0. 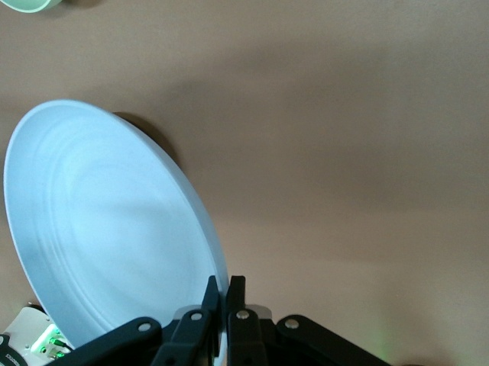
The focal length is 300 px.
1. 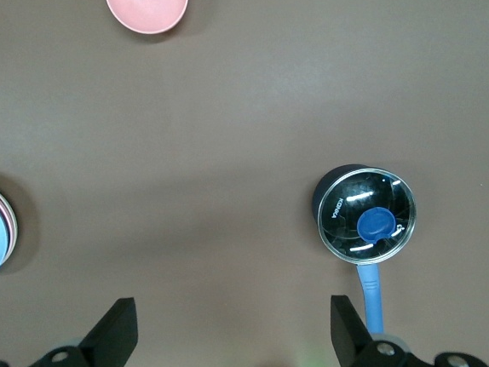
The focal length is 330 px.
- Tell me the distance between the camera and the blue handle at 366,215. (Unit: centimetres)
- 53.0 cm
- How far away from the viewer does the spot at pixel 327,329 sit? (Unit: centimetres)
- 69.5 cm
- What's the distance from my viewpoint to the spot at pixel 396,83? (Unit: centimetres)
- 59.5 cm
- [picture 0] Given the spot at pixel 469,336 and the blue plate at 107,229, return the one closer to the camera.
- the blue plate at 107,229
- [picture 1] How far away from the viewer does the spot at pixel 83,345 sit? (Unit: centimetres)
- 11.7 cm
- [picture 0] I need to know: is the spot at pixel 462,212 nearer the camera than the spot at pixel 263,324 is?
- no
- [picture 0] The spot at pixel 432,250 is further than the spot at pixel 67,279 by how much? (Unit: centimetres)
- 20.4 cm
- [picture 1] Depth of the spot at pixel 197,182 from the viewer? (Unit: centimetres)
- 64.2 cm
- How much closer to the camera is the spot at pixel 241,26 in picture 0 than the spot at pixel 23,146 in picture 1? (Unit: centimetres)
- 27.5 cm
